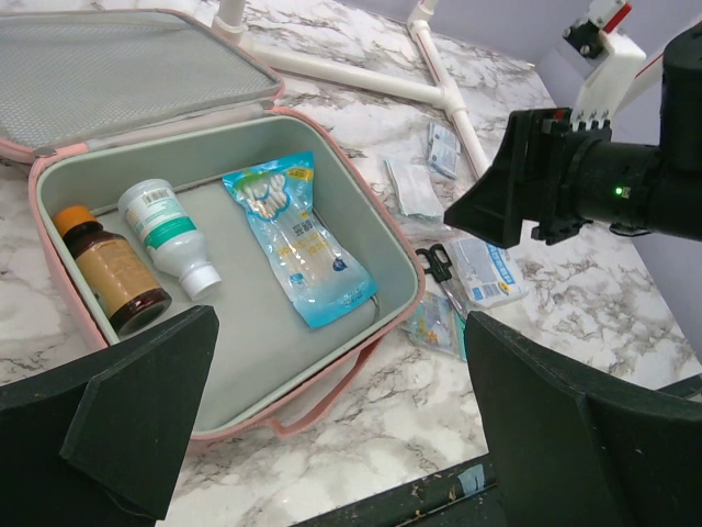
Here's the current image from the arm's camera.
To bring the tool in line with the brown bottle located at (110, 269), nudge it left.
From the end effector fingertips to the blue packet it is 277 millimeters.
Distance from the fingertips to the white bottle located at (170, 236): 235 millimeters.
Only counting the approach direction, the brown bottle located at (110, 269) is forward of the fingertip plane by 112 millimeters.
